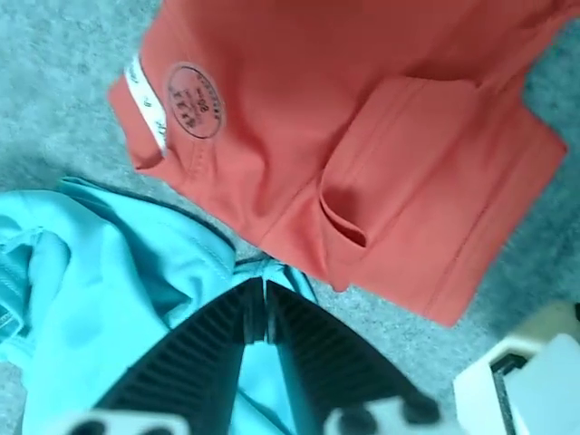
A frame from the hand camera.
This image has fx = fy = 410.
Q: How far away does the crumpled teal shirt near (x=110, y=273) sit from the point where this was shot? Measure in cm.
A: 22.5 centimeters
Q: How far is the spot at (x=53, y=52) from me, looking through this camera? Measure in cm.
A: 22.0 centimeters
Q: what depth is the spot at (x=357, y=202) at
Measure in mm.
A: 208 millimeters
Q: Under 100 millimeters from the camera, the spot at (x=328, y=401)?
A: yes
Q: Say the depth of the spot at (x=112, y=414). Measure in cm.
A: 7.4 centimeters
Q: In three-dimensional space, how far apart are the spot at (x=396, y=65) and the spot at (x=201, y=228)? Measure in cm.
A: 13.1 centimeters
